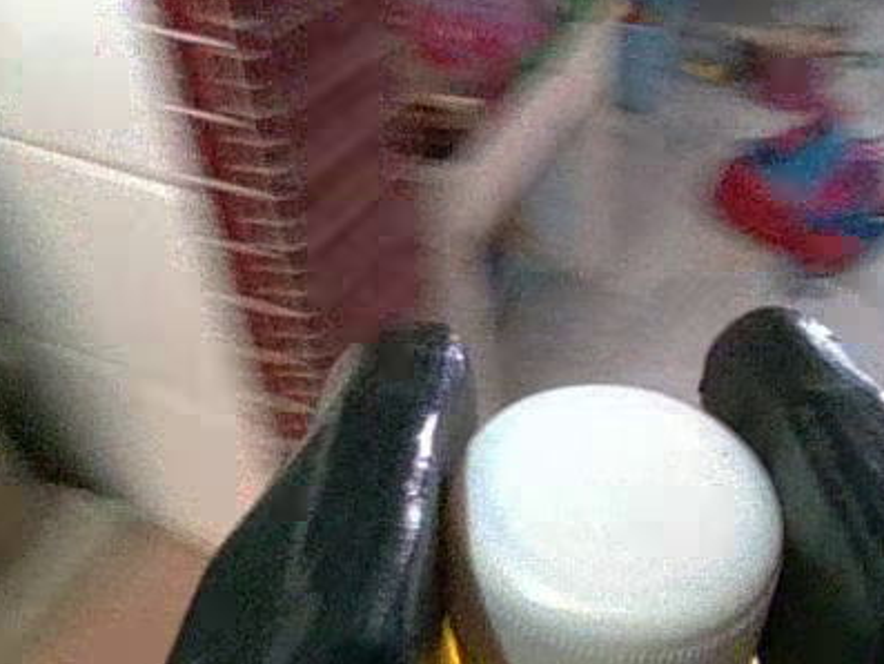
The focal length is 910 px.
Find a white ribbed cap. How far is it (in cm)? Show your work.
Pixel: (617, 529)
Endpoints: (453, 567), (776, 576)
Apparent span = sqrt((776 - 453)^2 + (576 - 567)^2) = 323 px
True span: about 2.4 cm
Depth = focal length * true span / apparent span = 910 * 2.4 / 323 = 6.8 cm
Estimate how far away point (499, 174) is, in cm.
90.0
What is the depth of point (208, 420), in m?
0.82
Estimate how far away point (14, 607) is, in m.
0.88
